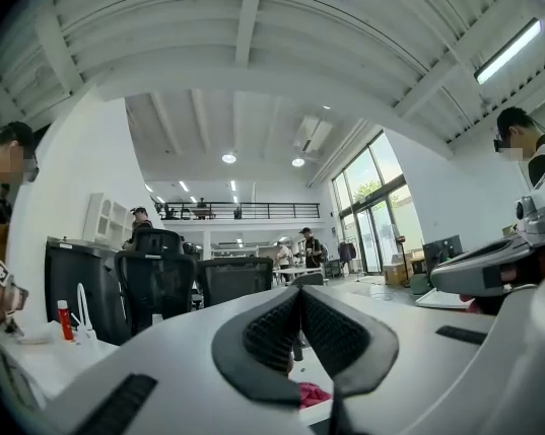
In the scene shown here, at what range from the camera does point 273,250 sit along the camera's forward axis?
236.55 inches

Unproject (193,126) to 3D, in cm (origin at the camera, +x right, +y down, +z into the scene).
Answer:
(-280.6, -308.2, 457.2)

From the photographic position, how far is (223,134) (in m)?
5.097

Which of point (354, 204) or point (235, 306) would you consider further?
point (354, 204)

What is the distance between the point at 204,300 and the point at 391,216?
15.502 feet

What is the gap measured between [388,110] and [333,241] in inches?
209.54

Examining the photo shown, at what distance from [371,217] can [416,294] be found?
3092 millimetres

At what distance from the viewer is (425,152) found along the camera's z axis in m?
2.172

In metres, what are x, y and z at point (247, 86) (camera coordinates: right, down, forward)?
(-0.250, -1.095, 1.048)

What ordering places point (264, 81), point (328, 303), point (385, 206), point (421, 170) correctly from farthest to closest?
point (385, 206)
point (421, 170)
point (264, 81)
point (328, 303)

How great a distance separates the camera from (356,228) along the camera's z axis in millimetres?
4963

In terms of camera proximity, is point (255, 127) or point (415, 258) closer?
point (415, 258)

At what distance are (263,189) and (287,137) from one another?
2.437 metres

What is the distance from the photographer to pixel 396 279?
264.0 centimetres

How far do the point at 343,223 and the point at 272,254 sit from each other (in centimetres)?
314.5

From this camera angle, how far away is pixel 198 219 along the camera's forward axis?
18.870 ft

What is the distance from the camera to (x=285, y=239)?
6577mm

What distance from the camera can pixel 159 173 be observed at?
5396 millimetres

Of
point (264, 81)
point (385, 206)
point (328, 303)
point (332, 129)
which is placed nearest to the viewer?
point (328, 303)

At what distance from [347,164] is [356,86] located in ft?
15.471

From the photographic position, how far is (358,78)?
1.062m

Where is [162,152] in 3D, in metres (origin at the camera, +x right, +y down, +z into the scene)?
(-4.472, -2.533, 5.305)
